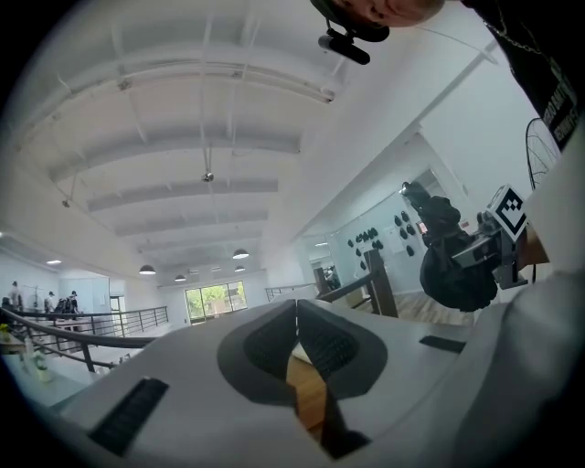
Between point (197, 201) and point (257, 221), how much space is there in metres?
2.030

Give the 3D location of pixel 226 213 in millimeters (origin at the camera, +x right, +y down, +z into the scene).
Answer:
(-2112, -639, 4066)

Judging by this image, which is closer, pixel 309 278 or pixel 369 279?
pixel 369 279

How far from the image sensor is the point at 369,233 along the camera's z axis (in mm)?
3297

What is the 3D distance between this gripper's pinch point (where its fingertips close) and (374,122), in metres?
1.776

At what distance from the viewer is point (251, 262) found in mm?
5927

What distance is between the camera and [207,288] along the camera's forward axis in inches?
211.26

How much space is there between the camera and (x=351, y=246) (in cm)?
386.9

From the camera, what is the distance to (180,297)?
5.066 m

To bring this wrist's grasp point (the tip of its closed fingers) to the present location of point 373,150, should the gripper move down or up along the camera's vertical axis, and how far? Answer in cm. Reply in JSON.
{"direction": "up", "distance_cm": 92.4}

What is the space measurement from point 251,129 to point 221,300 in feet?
20.798

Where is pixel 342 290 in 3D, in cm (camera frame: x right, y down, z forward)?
(43.0, 49.9, 113.1)

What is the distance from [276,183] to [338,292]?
10.404 feet

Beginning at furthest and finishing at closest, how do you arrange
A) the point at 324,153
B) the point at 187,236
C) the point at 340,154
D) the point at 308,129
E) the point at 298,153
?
the point at 187,236
the point at 298,153
the point at 308,129
the point at 324,153
the point at 340,154

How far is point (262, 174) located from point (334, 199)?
77.45 inches

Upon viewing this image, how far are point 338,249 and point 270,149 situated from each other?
3.417 m

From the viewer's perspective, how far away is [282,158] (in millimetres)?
2715

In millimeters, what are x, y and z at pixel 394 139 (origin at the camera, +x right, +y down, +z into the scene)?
(947, -888, 976)

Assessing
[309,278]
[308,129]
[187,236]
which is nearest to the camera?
[308,129]

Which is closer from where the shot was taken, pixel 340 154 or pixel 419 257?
pixel 340 154

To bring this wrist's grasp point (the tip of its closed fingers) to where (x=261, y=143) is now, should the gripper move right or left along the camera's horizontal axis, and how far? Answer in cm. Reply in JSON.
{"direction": "left", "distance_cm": 55.8}

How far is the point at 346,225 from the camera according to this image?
3.963 m

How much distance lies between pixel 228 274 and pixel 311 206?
5038 millimetres

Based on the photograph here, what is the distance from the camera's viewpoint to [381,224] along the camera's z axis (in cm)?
297.7

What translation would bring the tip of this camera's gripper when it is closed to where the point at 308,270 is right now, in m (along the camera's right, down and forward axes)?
(0.398, 0.936, 3.556)

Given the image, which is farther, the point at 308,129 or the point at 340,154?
the point at 308,129

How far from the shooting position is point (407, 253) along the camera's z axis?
8.175ft
